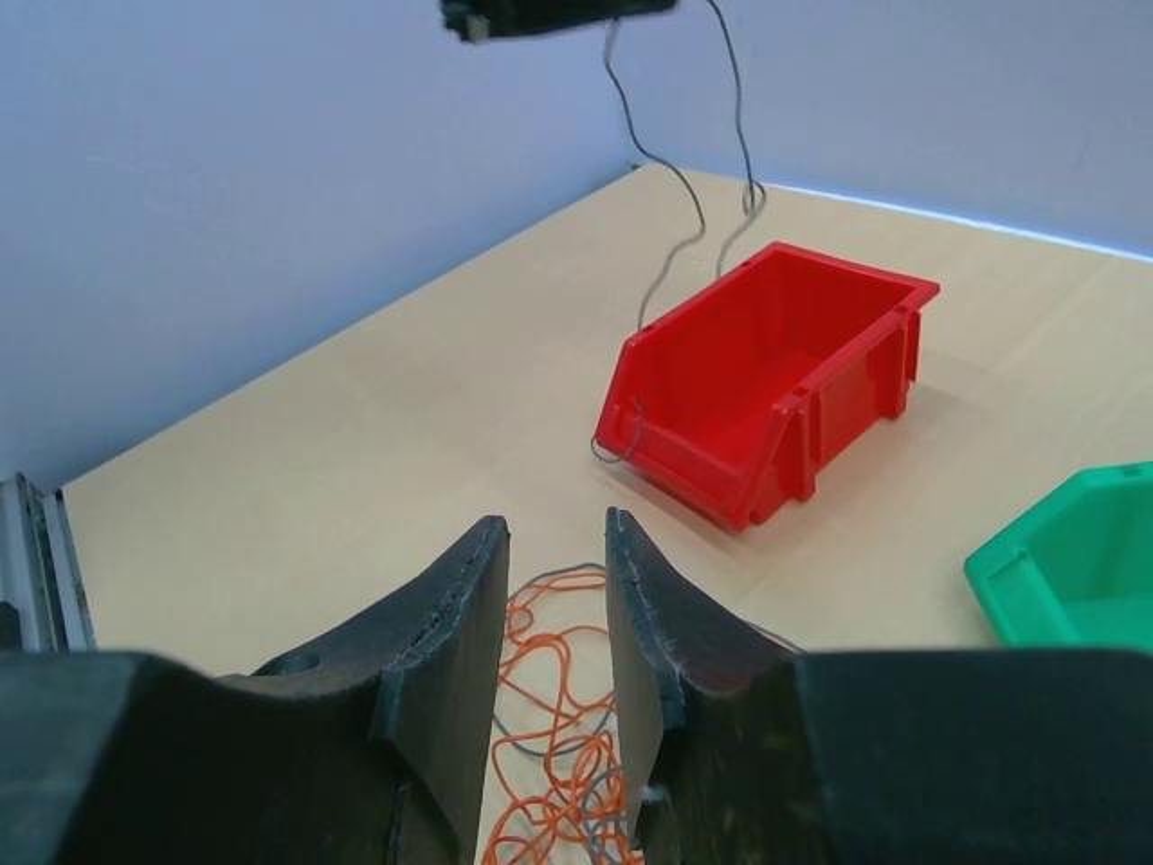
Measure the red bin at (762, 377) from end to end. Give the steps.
True span ≈ 15.9 cm
Endpoints: (627, 339), (875, 419)
Span in pixels = √((875 - 627)² + (419 - 339)²) = 261 px
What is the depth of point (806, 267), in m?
0.46
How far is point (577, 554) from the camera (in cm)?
41.8
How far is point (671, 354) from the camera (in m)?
0.45
